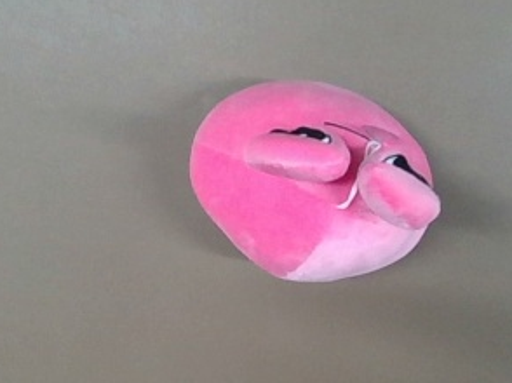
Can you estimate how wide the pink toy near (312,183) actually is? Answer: 0.173 m
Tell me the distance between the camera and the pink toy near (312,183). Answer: 0.432 m
